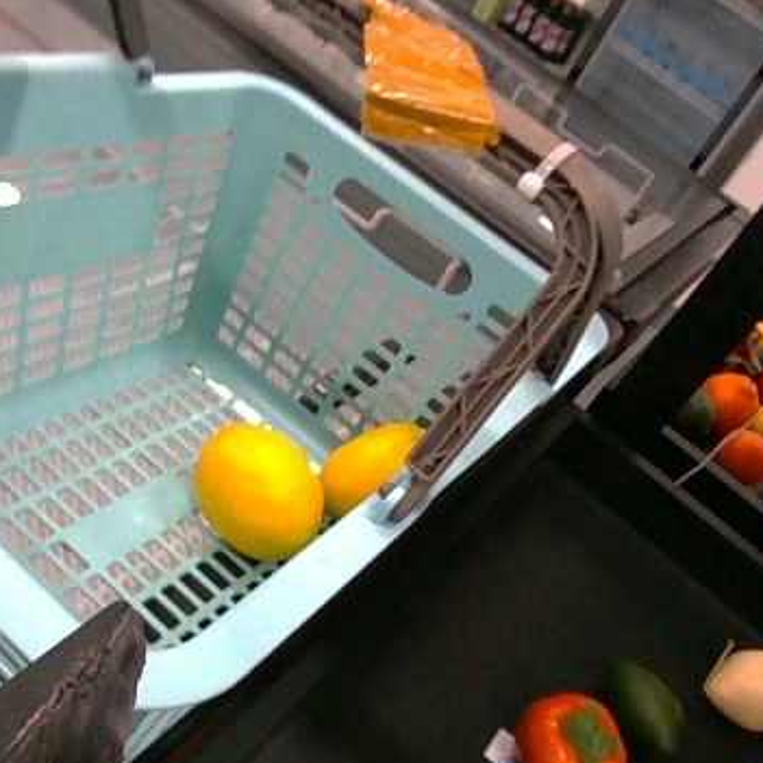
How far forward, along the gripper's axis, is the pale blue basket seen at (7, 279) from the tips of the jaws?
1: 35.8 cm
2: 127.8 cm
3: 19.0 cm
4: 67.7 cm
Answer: 1
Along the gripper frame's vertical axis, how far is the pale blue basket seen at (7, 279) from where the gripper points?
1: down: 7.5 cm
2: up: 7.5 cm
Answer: 1
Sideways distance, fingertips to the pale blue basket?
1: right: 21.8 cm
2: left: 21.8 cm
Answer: 2
